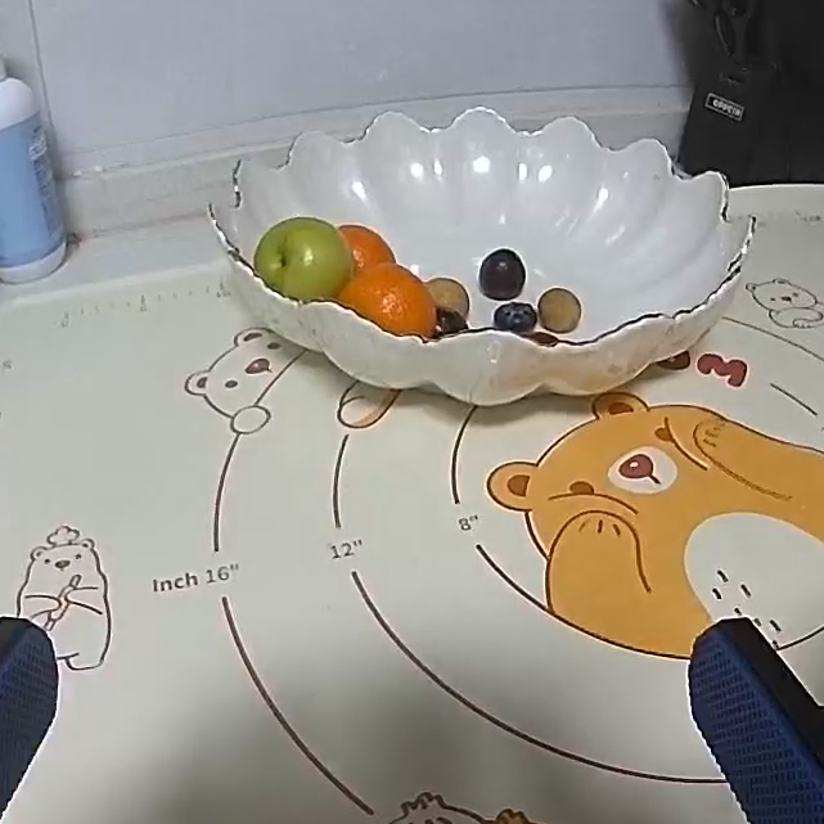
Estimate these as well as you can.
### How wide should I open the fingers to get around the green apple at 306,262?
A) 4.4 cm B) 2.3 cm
A)

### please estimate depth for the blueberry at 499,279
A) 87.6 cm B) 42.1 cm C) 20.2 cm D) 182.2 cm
B)

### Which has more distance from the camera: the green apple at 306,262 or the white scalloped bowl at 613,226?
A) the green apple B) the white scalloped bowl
B)

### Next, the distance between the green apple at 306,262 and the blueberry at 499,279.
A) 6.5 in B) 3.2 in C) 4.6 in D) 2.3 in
C)

